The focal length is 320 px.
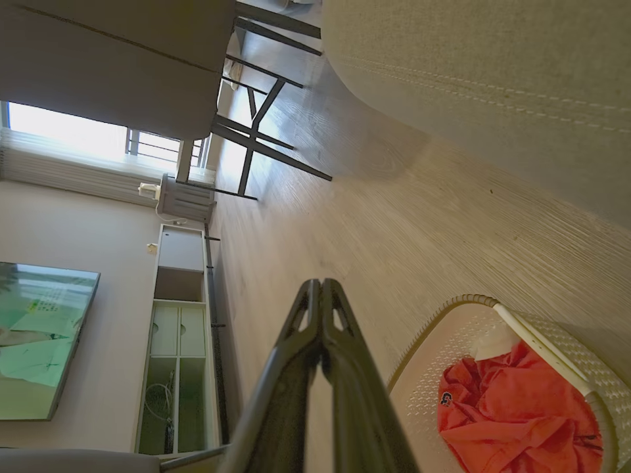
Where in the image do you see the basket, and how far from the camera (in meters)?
(612, 395), 0.296 meters

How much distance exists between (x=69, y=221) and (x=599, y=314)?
370.4cm

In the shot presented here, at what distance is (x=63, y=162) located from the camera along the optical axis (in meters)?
3.158

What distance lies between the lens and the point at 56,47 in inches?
26.25

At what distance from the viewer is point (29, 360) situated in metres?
1.754

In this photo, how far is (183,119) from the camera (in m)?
0.870

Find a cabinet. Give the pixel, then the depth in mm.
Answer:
(181, 328), 1928 mm

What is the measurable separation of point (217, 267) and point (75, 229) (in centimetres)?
134.2

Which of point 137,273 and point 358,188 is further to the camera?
point 137,273

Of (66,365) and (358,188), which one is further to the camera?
(66,365)

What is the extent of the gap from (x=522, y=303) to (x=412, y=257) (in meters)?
0.248

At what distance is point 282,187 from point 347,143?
1.924 ft

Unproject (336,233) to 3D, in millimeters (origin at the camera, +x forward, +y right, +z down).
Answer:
(1012, 65, -10)

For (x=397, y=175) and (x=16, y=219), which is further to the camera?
(x=16, y=219)

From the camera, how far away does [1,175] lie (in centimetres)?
310.2

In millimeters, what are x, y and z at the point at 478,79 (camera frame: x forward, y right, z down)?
(178, 91, -88)

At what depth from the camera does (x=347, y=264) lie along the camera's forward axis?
0.927 metres

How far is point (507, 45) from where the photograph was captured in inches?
6.89

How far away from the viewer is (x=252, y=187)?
6.928ft
